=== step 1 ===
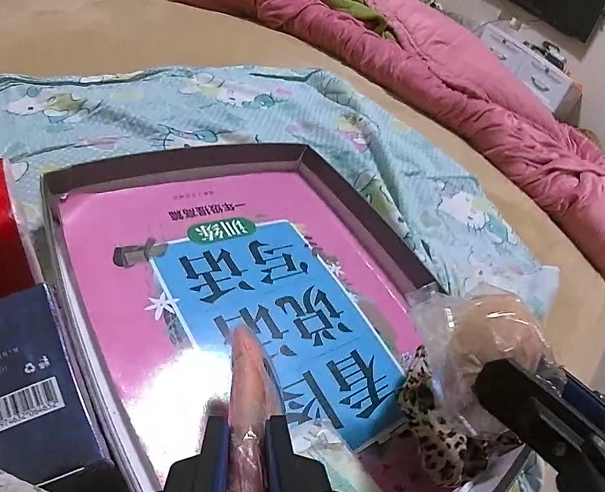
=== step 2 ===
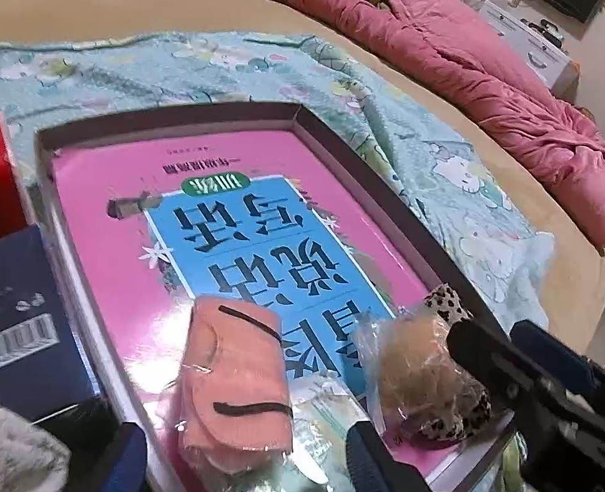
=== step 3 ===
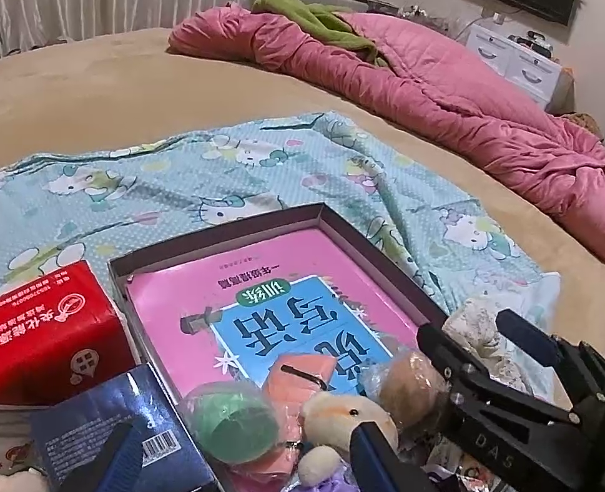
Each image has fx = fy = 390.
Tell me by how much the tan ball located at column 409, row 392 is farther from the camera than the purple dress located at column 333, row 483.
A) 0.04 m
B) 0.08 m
A)
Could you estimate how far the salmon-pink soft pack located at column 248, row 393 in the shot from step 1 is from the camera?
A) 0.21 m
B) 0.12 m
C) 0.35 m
B)
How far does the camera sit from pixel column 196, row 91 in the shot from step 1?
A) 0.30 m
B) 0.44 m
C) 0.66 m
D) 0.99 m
B)
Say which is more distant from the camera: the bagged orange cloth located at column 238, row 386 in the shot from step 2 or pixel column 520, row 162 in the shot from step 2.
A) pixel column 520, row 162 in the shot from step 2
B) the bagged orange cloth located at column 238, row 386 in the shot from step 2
A)
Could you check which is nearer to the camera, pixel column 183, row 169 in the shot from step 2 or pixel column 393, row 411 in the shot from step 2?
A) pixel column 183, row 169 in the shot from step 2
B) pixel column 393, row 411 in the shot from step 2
B)
